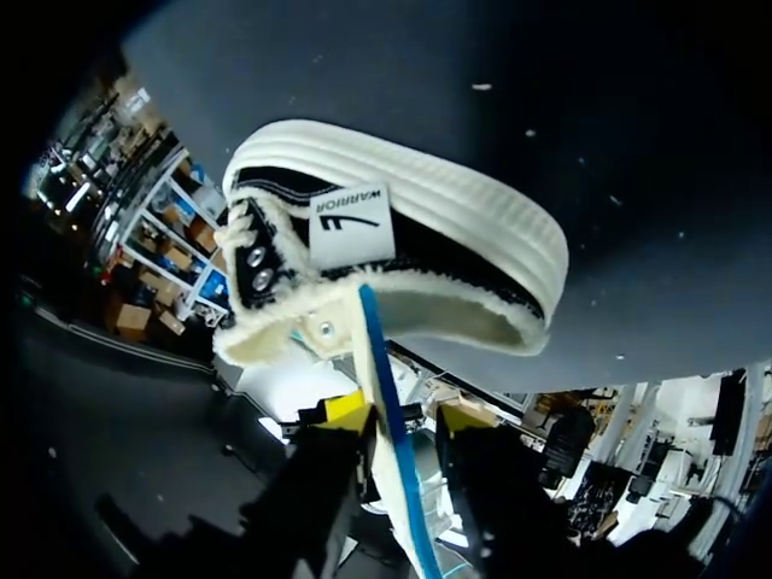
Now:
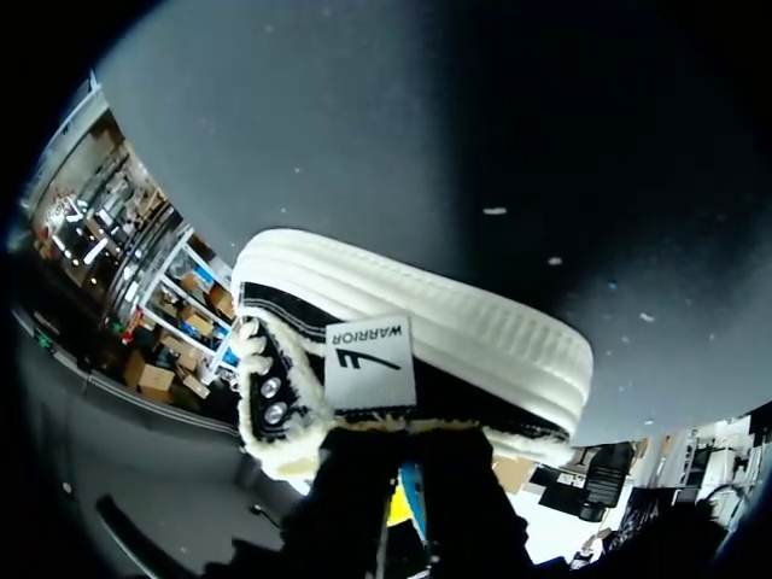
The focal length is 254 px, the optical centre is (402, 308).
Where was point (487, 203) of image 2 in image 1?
[477, 80]
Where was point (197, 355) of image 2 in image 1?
[174, 290]
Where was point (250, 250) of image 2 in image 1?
[248, 141]
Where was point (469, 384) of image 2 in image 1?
[446, 238]
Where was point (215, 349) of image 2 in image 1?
[192, 283]
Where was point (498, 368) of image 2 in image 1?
[474, 226]
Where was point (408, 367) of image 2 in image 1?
[387, 223]
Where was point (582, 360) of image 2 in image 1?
[555, 243]
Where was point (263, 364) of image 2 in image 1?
[249, 237]
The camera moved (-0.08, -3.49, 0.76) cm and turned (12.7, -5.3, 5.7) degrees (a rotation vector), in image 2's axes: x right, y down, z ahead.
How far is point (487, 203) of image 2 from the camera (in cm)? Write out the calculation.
Same point in image 1: (477, 80)
Lens distortion: too large to triangulate
Depth by eye ≈ 6.0 cm
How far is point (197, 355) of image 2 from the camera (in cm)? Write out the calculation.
Same point in image 1: (174, 290)
Lens distortion: too large to triangulate
Depth by eye ≈ 242.2 cm
